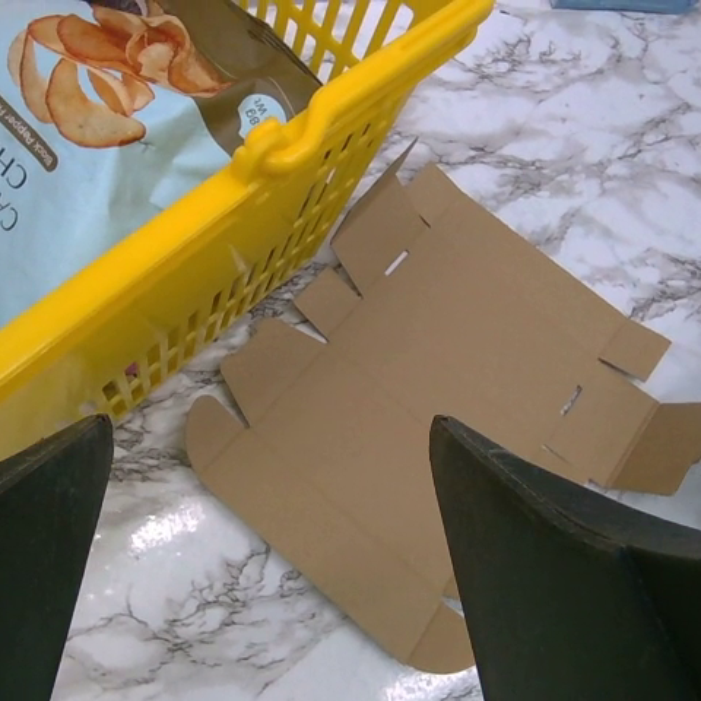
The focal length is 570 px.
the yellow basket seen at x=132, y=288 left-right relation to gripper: left
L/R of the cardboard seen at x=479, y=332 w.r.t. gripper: right
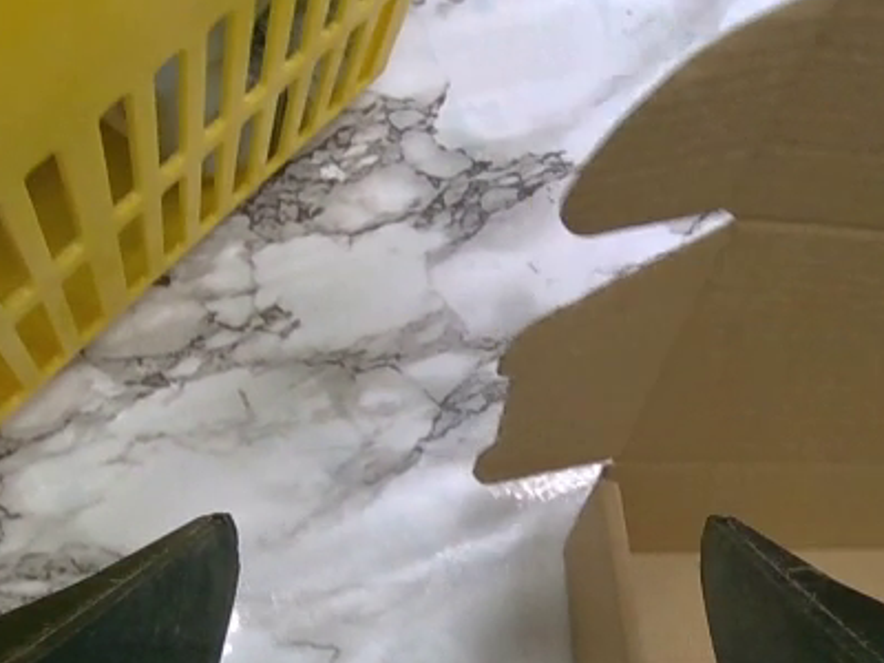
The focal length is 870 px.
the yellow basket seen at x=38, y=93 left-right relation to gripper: left
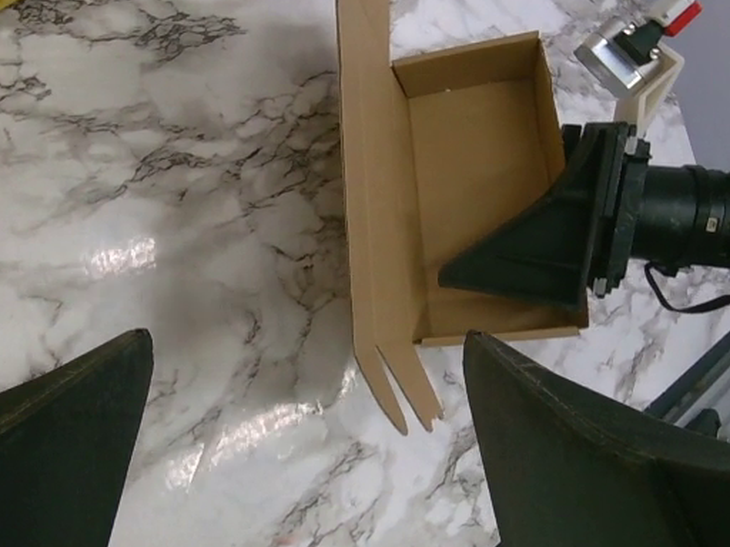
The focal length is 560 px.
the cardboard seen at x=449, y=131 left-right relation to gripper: right
